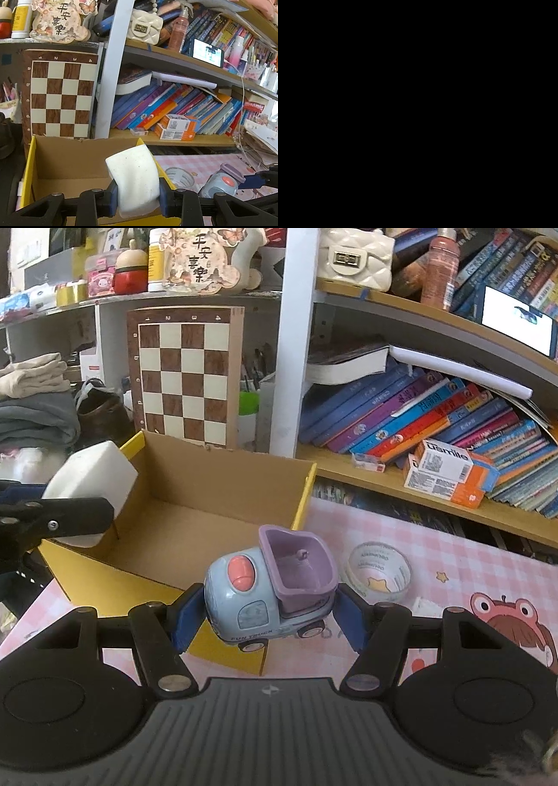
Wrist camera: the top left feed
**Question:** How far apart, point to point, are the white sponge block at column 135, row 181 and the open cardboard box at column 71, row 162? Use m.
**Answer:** 0.286 m.

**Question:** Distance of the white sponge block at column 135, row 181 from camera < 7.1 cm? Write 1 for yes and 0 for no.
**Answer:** 0

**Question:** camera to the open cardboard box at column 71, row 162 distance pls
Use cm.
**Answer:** 37.0 cm.

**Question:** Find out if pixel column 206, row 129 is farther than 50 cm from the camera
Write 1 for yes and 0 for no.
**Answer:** 1

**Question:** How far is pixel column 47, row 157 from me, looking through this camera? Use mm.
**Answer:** 342 mm.

